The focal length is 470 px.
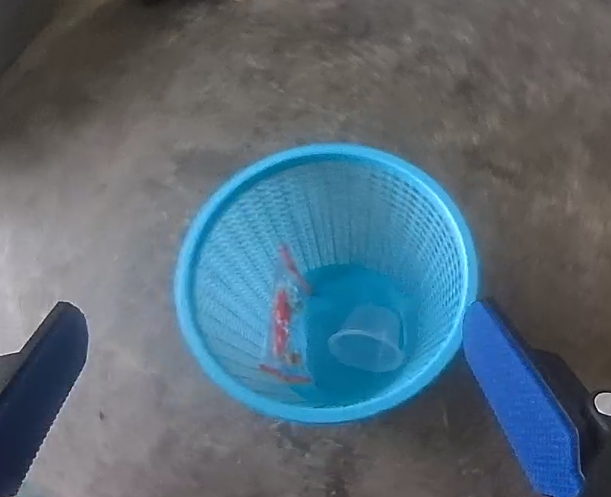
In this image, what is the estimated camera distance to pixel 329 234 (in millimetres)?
595

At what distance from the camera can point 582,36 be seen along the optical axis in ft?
2.707

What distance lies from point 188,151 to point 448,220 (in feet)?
1.665

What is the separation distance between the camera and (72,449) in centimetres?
60.5

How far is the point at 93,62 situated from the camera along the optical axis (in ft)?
3.071

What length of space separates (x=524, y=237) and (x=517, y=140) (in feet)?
0.609

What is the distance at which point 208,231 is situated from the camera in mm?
482

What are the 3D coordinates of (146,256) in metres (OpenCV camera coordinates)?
(-0.256, 0.017, 0.726)

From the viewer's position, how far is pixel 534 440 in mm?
81

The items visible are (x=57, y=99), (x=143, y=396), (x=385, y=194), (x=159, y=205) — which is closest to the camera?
(x=385, y=194)

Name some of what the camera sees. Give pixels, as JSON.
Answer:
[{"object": "clear plastic cup", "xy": [368, 338]}, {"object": "red wrapper", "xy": [286, 319]}, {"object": "blue mesh bin", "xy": [387, 205]}]

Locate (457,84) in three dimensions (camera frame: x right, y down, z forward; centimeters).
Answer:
(28.9, -29.8, 80.3)

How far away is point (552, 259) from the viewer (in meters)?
0.652

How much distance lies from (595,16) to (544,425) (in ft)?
3.771

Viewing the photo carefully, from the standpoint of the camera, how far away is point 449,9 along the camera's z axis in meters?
0.887

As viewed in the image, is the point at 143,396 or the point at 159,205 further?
the point at 159,205

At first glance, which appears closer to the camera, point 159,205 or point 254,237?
point 254,237

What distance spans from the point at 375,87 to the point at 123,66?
1.804 ft
